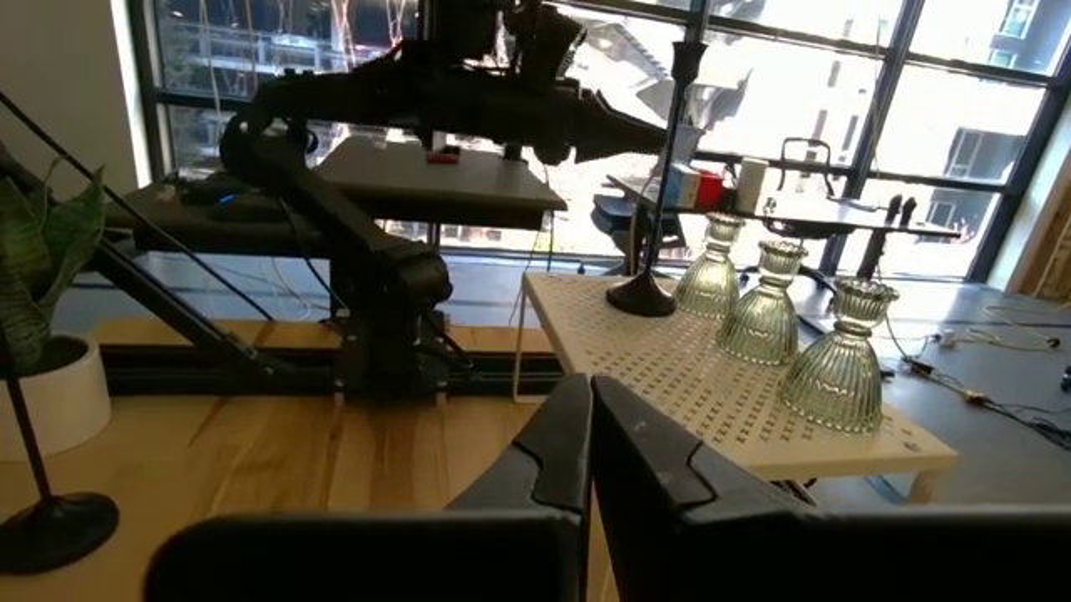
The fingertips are 0.287 m off the table.
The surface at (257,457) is 0.000 m above the table.
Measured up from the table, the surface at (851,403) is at 0.172 m.
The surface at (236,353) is 0.046 m above the table.
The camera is 0.345 m above the table.
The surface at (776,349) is 0.167 m above the table.
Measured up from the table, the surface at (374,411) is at 0.000 m.
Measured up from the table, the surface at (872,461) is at 0.155 m.
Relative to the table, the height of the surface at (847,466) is 0.153 m.
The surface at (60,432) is 0.019 m above the table.
